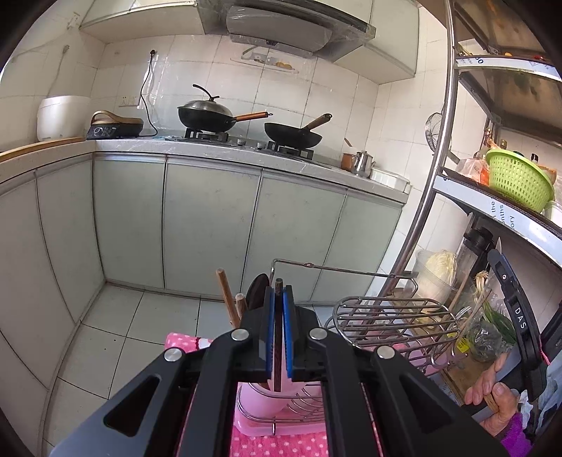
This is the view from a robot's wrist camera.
(1) If I'm looking through this camera, how far away is the pink holder at (261, 404)?
Solution: 17.6 cm
(2) If I'm looking through this camera, how far away is the spot at (315, 225)?
Solution: 98.8 cm
(3) If I'm looking through this camera, how far away is the spot at (328, 302)?
Solution: 125.1 cm
(4) If I'm looking through this camera, how far away is the spot at (353, 104)?
Solution: 126.9 cm
(5) If I'm looking through this camera, how far away is the spot at (399, 218)?
Solution: 106.6 cm
